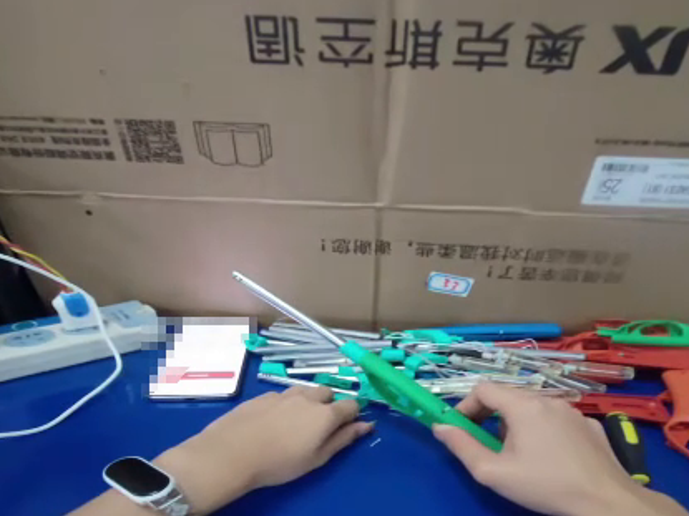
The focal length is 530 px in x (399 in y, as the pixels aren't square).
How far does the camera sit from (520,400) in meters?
0.297

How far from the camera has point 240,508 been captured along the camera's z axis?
0.301 metres

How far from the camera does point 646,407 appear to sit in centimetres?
39.8

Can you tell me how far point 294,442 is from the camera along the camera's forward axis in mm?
303

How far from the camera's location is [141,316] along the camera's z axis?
0.532m

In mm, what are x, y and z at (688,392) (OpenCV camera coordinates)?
(283, 142, 398)

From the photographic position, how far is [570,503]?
24.3 centimetres

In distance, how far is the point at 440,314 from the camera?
54.7 centimetres

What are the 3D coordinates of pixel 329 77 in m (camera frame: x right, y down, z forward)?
(-0.009, -0.163, 0.456)

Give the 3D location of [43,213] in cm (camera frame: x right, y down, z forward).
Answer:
(-27.2, -4.5, 54.1)

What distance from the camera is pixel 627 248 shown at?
49.5 centimetres

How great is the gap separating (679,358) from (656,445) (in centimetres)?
14.2

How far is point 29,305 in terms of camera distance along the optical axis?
58.7cm
